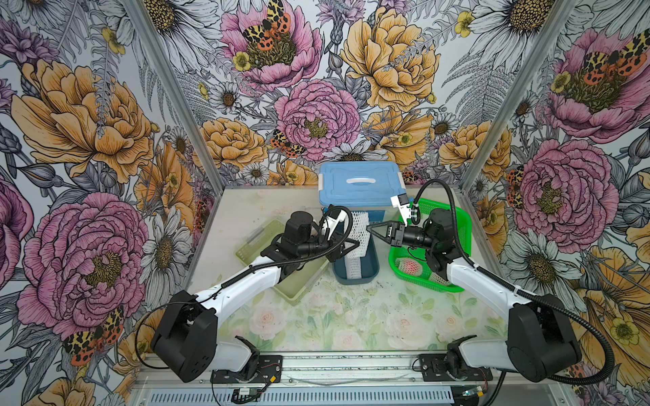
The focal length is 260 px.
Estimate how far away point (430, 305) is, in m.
0.880
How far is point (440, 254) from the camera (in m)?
0.651
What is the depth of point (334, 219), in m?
0.693
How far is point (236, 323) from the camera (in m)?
0.844
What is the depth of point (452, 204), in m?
0.573
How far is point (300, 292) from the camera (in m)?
0.822
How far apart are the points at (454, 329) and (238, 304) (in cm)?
69.9
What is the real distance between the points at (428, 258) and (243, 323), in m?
0.620
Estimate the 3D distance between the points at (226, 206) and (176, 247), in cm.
29.2
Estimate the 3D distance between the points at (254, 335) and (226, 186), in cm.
75.2
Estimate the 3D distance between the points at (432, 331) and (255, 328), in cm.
57.0
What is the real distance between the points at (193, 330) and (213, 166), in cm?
90.7
